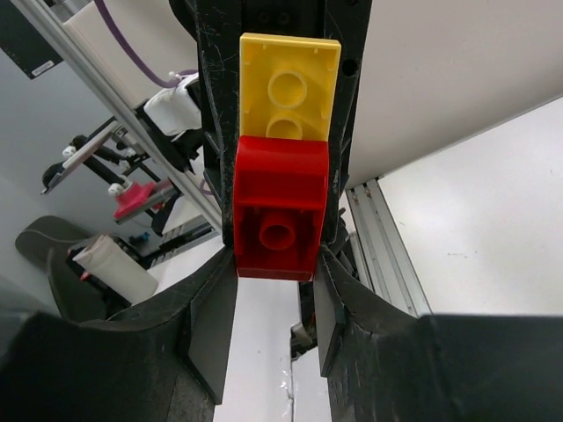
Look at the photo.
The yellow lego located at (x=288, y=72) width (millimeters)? Approx. 31 mm.
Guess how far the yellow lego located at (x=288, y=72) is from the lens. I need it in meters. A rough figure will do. Approx. 0.11 m.
